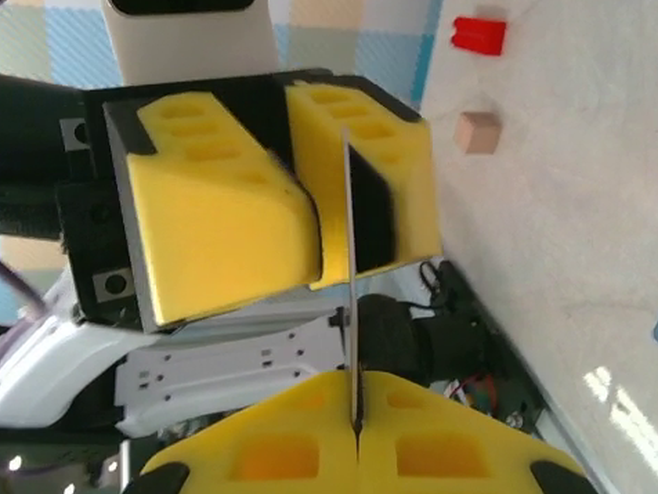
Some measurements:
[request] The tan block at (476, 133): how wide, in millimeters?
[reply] around 41mm
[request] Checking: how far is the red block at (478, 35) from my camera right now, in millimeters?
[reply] around 504mm
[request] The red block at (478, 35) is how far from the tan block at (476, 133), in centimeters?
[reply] around 9.2cm
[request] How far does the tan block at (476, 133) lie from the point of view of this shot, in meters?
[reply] around 0.503m
